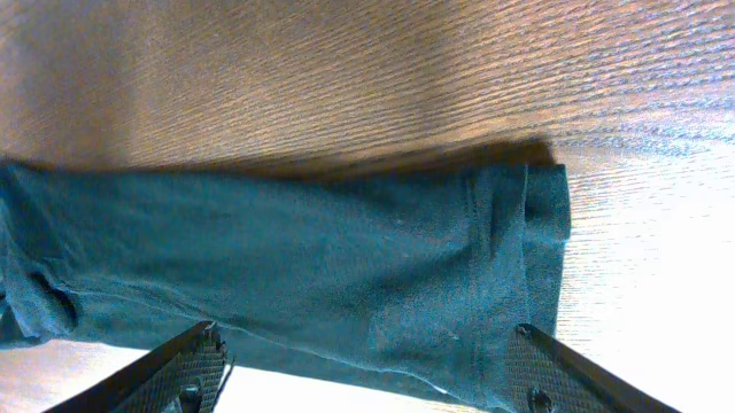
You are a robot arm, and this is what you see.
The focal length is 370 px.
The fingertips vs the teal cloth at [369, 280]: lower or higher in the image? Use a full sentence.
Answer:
The fingertips are lower in the image.
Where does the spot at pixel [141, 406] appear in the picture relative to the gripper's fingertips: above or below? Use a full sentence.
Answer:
In the picture, the spot at pixel [141, 406] is below the gripper's fingertips.
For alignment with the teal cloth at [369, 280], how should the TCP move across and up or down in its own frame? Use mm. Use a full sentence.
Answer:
To center the teal cloth at [369, 280] on the tool axis, the gripper moves 2 millimetres right and 43 millimetres down.
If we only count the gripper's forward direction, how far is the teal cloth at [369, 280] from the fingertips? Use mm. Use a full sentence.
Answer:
The approach depth from the fingertips to the teal cloth at [369, 280] is about 86 millimetres.
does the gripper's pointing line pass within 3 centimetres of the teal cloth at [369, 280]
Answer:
No
